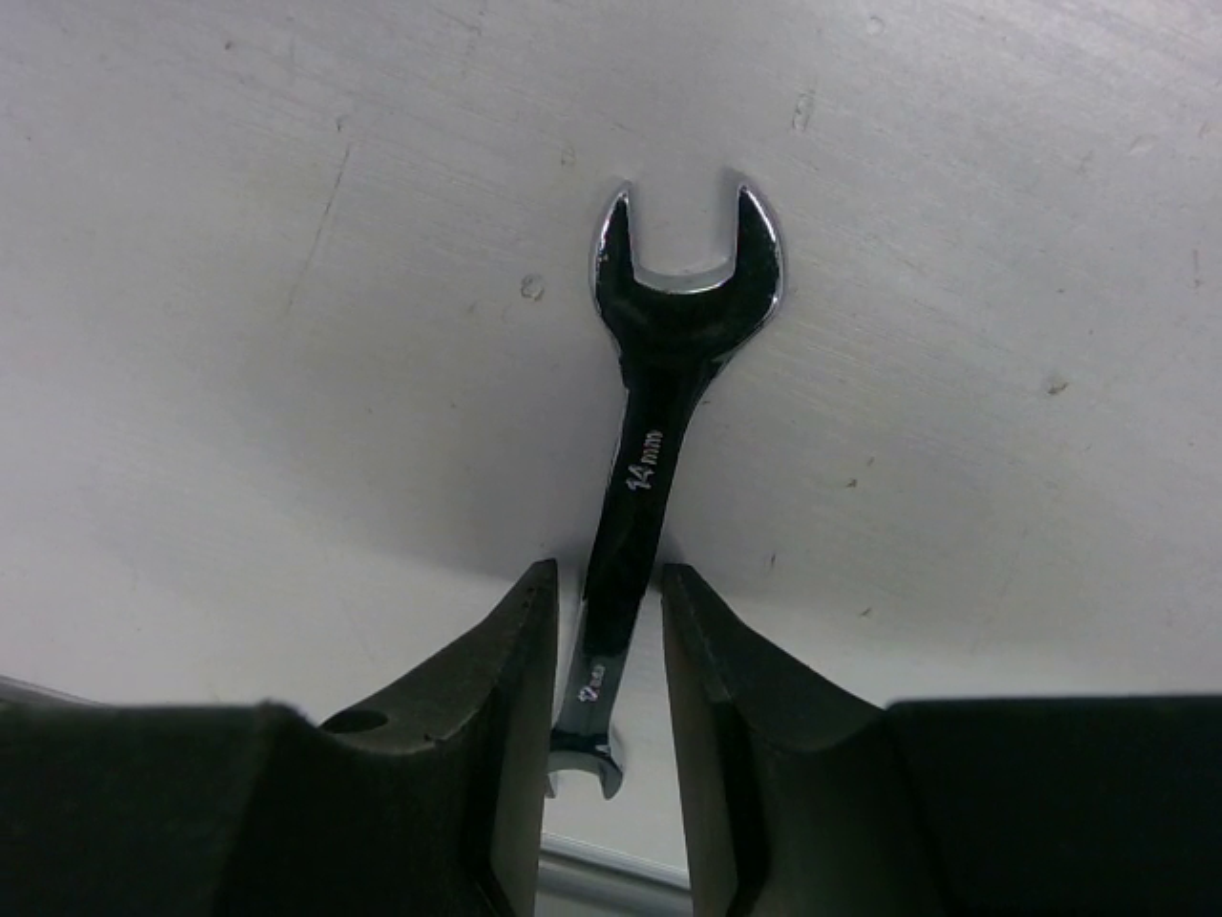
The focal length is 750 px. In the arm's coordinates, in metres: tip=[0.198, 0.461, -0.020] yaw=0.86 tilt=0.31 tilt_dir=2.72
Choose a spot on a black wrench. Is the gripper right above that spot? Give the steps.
Black wrench: pixel (676, 329)
Going straight down, the gripper lands at: (610, 581)
Error right in the image ≈ 0.011 m
Error up in the image ≈ 0.056 m
Image right, in the arm's axes = (cos(yaw), sin(yaw)) = (cos(0.86), sin(0.86)) = (0.652, 0.758)
Image up, in the arm's axes = (-sin(yaw), cos(yaw)) = (-0.758, 0.652)
Move = error right * image right + error up * image up = 0.011 * (0.652, 0.758) + 0.056 * (-0.758, 0.652) = (-0.035, 0.045) m
Target = tip + move = (0.198, 0.461) + (-0.035, 0.045) = (0.163, 0.506) m
Distance to move = sqrt((-0.035)^2 + 0.045^2) = 0.057 m
Lined up (within 0.02 m)? 0.057 >= 0.02, so no
